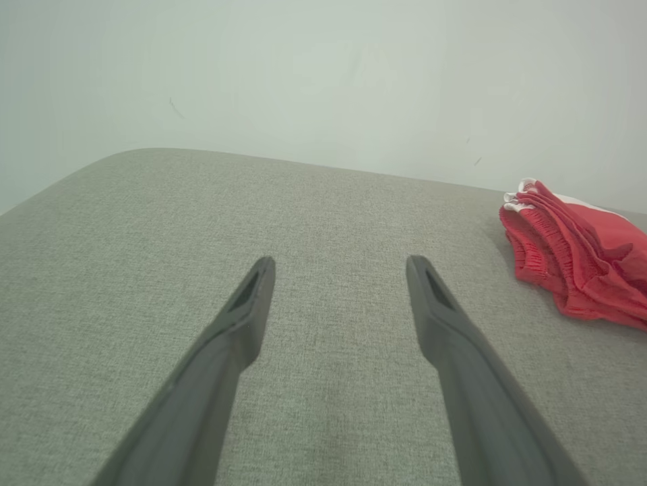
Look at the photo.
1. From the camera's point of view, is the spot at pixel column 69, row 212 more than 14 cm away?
Yes.
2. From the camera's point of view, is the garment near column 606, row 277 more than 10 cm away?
Yes.
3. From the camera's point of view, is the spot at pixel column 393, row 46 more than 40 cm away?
Yes.
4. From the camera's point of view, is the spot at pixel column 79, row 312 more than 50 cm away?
No.
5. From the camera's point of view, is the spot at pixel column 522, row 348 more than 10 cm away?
Yes.
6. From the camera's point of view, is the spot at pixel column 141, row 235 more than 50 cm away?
No.
